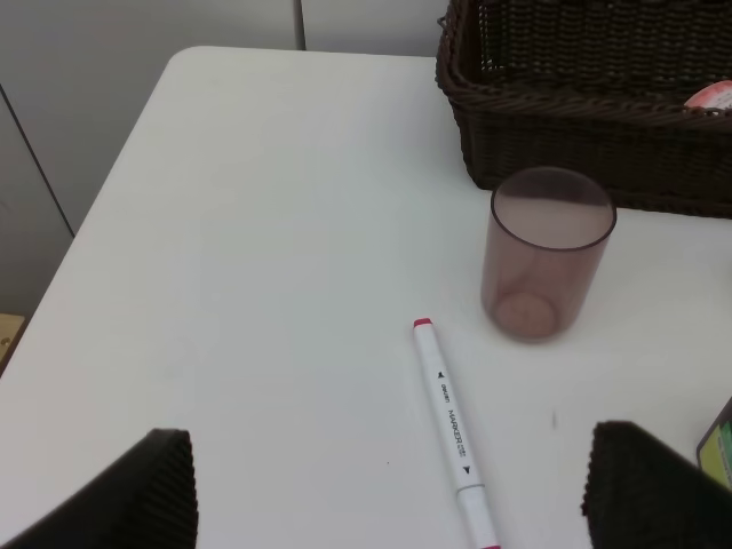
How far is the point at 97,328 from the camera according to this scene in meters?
0.421

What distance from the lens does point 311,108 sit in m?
0.559

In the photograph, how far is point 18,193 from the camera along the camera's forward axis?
0.866 meters

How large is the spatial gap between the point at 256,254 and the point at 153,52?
0.316 m

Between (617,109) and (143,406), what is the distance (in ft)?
1.037

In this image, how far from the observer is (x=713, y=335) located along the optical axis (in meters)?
0.406

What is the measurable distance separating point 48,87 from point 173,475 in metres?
0.723

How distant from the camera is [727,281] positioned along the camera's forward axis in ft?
1.416

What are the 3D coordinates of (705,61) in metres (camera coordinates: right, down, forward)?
(0.270, -0.166, 0.557)

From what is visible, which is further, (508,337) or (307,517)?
(508,337)

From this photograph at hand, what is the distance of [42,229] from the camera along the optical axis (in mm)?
915

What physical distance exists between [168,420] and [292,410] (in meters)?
0.067

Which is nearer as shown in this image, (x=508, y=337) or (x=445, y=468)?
(x=445, y=468)

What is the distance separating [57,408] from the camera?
1.266 feet

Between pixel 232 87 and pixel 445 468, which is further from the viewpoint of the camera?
pixel 232 87

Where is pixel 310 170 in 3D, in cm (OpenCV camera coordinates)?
(-4.0, -7.3, 51.0)

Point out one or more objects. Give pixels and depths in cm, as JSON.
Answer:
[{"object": "marker", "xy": [454, 429], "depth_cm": 35.9}, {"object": "cup", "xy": [548, 255], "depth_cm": 34.3}]

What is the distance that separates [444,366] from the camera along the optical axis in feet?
1.265
